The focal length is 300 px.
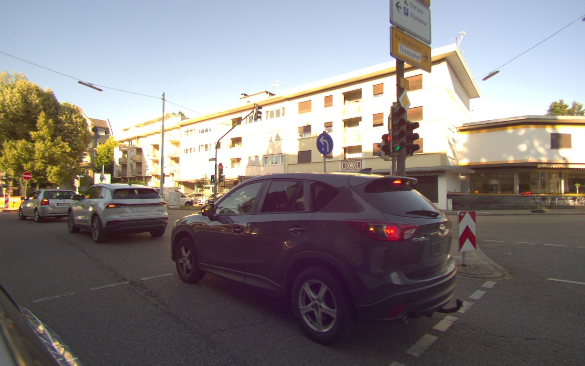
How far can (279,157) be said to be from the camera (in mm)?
36245

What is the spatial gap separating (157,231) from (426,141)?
23705 mm

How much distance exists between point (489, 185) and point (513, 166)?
6.90 metres

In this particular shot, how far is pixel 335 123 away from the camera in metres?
31.7

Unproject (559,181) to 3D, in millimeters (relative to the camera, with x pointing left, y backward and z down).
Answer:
(-27070, -30258, -52)

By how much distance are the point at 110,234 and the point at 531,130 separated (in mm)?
30656

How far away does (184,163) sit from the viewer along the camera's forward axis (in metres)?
49.2

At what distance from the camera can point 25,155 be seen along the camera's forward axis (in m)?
38.6

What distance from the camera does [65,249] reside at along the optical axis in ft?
26.2

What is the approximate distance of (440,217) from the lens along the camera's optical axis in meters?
2.75

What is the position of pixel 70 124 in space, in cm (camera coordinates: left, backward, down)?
(3314, -4625, -842)

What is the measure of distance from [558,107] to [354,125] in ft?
172

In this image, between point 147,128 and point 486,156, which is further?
point 147,128

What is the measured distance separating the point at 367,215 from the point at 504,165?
1150 inches

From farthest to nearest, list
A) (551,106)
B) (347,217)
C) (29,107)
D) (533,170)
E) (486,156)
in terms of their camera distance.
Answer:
(551,106) → (29,107) → (486,156) → (533,170) → (347,217)

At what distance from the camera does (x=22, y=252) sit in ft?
24.7

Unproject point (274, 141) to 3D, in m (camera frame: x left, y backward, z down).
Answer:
(1.65, -37.19, -4.81)

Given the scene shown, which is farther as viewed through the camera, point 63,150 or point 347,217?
point 63,150

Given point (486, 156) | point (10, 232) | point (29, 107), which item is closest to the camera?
point (10, 232)

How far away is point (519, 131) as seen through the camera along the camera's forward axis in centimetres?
2538

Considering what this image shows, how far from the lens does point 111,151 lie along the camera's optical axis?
69.5 meters

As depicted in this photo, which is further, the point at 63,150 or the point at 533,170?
the point at 63,150

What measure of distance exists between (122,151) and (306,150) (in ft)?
150
